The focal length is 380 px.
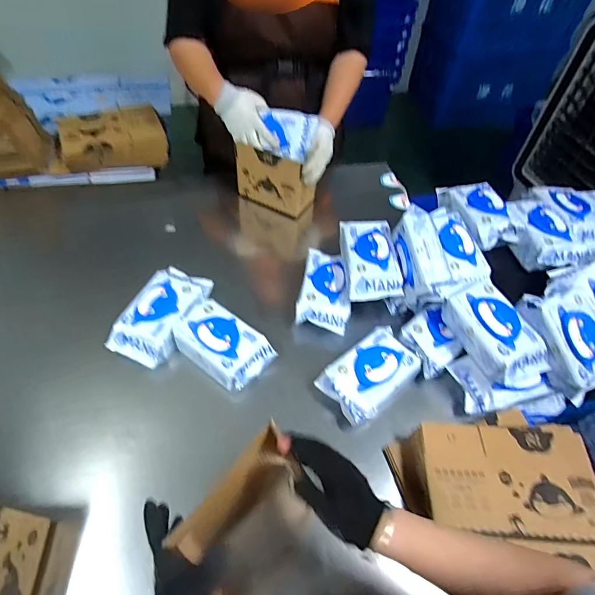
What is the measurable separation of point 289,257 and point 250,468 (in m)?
0.878

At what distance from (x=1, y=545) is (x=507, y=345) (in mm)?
837

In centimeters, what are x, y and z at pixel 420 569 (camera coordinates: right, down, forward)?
(12.2, 27.0, 37.0)

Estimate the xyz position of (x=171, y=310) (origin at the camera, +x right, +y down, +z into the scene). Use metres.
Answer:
(-0.261, 0.029, 0.781)

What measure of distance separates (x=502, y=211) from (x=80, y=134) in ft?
4.062

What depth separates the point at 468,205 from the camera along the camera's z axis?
0.928m

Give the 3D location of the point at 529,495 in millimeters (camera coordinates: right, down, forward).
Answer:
(371, 318, 604)

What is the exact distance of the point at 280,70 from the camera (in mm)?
1069

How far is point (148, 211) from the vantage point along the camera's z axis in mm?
1361

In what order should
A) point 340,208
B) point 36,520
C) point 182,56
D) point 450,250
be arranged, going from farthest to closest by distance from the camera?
point 340,208, point 182,56, point 450,250, point 36,520

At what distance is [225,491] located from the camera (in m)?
0.453

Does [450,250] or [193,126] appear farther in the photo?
[193,126]

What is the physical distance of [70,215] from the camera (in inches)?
49.34

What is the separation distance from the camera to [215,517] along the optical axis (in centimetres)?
44.1

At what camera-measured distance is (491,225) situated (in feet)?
2.871

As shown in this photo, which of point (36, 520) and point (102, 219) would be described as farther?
point (102, 219)

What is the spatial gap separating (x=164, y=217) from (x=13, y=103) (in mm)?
514

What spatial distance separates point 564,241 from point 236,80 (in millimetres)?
958

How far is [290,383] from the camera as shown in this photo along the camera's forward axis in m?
0.821

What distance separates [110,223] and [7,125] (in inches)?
14.81

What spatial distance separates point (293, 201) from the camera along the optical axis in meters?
1.084

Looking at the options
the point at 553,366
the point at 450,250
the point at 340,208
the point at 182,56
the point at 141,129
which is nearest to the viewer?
the point at 553,366

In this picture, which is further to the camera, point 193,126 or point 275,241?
point 193,126
